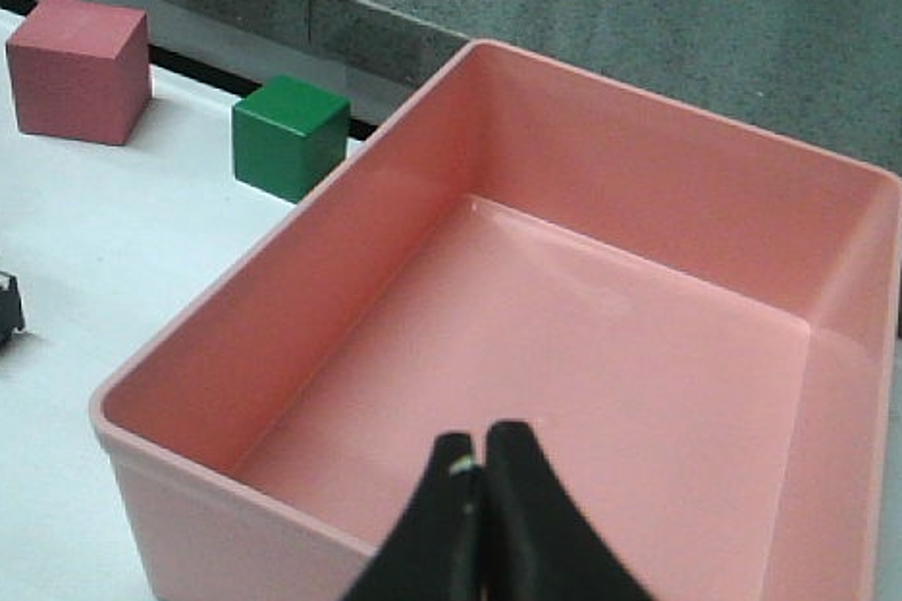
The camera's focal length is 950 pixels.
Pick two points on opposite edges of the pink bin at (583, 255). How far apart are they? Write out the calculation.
Actual span ≈ 25.6 cm
Edge pixels: (173, 322), (885, 410)
Span in the image = √((885 − 173)² + (410 − 322)²) = 717 px
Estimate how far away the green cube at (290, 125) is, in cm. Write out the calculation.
Actual span ≈ 6.7 cm
Edge pixels: (266, 190), (307, 84)
Span in the image = √((307 − 266)² + (190 − 84)²) = 114 px
Depth = focal length × actual span ÷ span in the image = 950 × 6.7 ÷ 114 = 55.8 cm
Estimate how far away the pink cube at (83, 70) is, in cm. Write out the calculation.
Actual span ≈ 8.1 cm
Edge pixels: (8, 60), (149, 79)
Span in the image = √((149 − 8)² + (79 − 60)²) = 142 px
Depth = focal length × actual span ÷ span in the image = 950 × 8.1 ÷ 142 = 54.2 cm
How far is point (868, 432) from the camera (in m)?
0.347
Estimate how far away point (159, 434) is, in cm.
33.1
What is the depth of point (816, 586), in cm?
32.9
